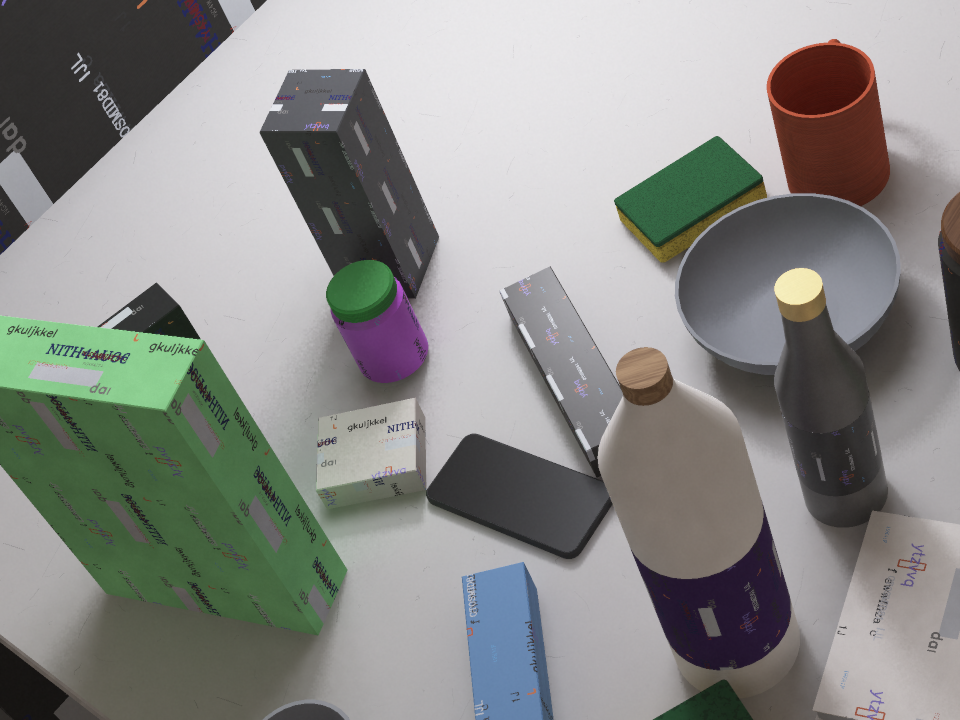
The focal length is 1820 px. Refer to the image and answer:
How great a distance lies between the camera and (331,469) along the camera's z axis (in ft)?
4.686

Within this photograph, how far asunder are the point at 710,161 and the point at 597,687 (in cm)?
48.0

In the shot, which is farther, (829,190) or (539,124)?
(539,124)

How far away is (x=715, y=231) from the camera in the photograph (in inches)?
56.95

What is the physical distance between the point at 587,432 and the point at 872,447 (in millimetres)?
225

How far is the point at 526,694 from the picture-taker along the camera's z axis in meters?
1.240

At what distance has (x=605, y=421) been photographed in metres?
1.372

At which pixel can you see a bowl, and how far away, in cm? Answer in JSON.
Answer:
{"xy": [772, 246], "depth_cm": 145.8}

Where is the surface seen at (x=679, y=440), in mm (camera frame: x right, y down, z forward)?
(115, 46, 1050)

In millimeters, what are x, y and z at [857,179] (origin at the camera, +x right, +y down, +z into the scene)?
(302, -144, 1458)

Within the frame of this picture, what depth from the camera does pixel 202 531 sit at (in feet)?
4.222

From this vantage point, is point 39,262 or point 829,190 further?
point 39,262

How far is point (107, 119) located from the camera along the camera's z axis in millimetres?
1786

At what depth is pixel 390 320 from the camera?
1.449 metres

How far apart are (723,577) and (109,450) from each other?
0.421m

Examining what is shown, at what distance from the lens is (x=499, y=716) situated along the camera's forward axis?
123.5cm

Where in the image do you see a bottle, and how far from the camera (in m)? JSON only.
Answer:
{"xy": [826, 408], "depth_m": 1.193}

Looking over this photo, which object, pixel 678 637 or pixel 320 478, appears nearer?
pixel 678 637

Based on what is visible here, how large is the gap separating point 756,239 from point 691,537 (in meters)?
0.433
